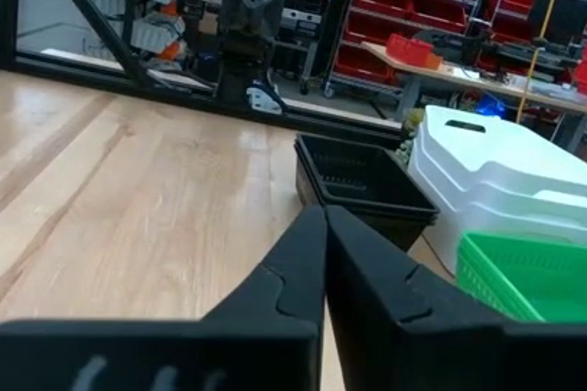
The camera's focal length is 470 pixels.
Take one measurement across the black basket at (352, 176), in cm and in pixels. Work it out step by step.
True span ≈ 14.9 cm
Edges: (298, 155), (435, 218)
Span in pixels = √((435 - 298)² + (218 - 155)²) = 151 px
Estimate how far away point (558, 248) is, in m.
0.39
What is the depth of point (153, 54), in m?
2.73
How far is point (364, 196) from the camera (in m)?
0.54
